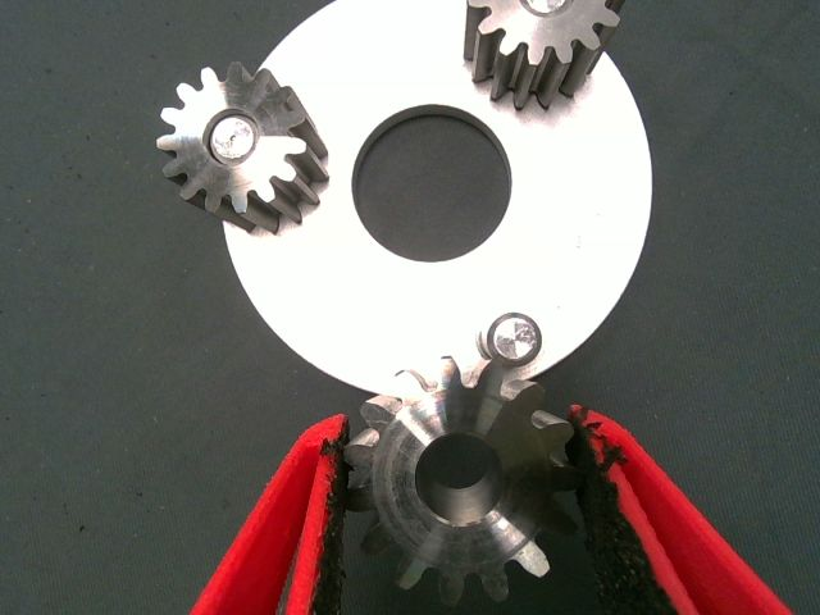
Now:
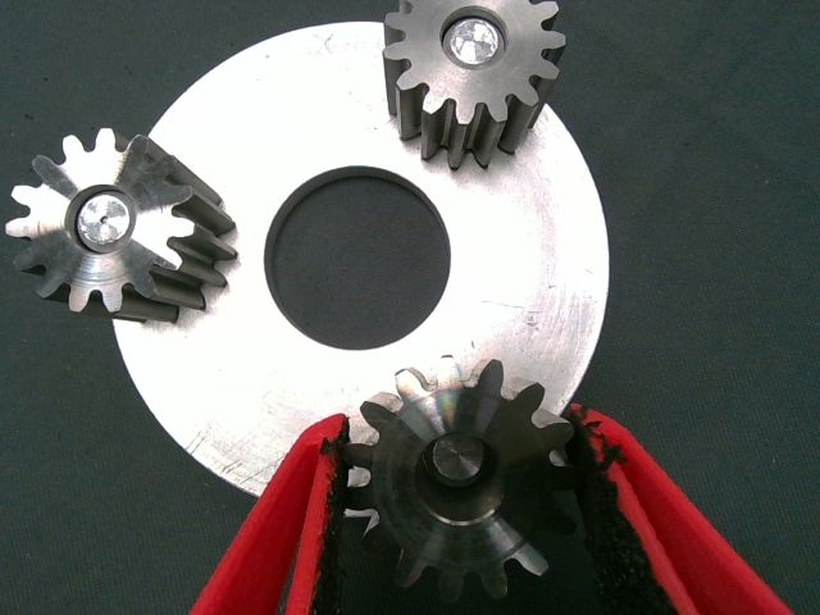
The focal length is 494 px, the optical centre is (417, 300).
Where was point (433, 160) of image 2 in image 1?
[501, 101]
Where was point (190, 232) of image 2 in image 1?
[302, 150]
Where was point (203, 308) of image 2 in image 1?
[299, 221]
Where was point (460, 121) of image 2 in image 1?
[531, 61]
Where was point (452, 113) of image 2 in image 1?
[524, 55]
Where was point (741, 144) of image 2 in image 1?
[784, 93]
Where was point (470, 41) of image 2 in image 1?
out of view
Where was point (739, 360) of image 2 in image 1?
[765, 290]
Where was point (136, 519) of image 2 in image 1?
[238, 396]
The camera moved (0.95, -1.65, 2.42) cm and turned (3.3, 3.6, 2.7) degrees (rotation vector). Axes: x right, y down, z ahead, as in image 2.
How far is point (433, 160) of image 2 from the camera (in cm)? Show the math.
In image 1: (501, 101)
Lens distortion: small
Corrected for the turn = (501, 101) rotated by (-3.3, -3.6, -2.7) degrees = (459, 132)
Parallax in y = 132 - 160 = -28 px
Pixels from centre = 132 - 300 = -168 px
Depth = (focal length * move down - pixels from centre * move ahead) / parallax = (494 * (-1.65) - (-168) * 2.42) / (-28) = (-815.1 - (-406.56)) / (-28) = -408.54 / (-28) = 14.6 cm
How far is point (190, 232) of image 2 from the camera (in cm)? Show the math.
In image 1: (302, 150)
Lens distortion: small
Corrected for the turn = (302, 150) rotated by (-3.3, -3.6, -2.7) degrees = (264, 185)
Parallax in x = 264 - 190 = 74 px
Pixels from centre = 264 - 417 = -153 px
Depth = (focal length * move right - pixels from centre * move ahead) / parallax = (494 * 0.95 - (-153) * 2.42) / 74 = (469.3 - (-370.26)) / 74 = 839.56 / 74 = 11.3 cm
